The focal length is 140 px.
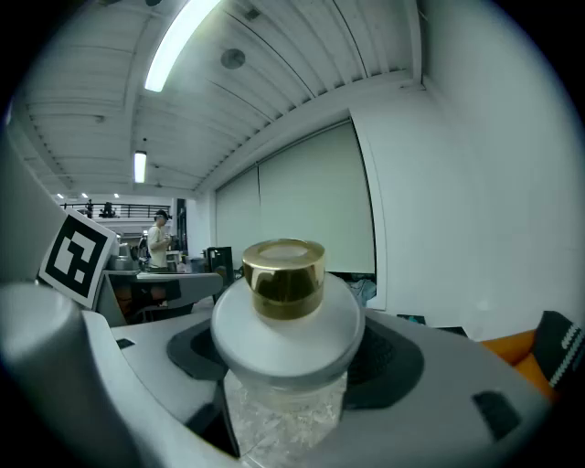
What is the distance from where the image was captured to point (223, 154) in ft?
8.229

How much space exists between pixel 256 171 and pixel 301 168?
1.045 m

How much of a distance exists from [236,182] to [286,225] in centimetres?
179.1

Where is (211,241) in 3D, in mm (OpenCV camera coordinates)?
(-2131, 153, 3324)

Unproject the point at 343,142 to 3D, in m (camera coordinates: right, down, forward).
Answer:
(0.678, -1.262, 1.587)

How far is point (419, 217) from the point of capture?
39.88 inches

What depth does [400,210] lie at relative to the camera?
1.110 metres

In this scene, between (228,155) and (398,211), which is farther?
(228,155)

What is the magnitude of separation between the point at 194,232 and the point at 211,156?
2.675 meters

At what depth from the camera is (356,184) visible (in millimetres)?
1533

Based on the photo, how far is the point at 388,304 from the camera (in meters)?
1.150

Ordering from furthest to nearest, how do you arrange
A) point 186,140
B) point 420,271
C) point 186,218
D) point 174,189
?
point 186,218 > point 174,189 > point 186,140 > point 420,271

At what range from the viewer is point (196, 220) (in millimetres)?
3900

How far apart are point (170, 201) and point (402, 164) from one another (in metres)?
6.364

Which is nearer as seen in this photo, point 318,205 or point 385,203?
point 385,203

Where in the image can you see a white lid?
[287, 334]

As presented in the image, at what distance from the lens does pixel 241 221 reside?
9.054 feet

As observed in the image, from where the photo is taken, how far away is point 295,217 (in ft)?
6.612
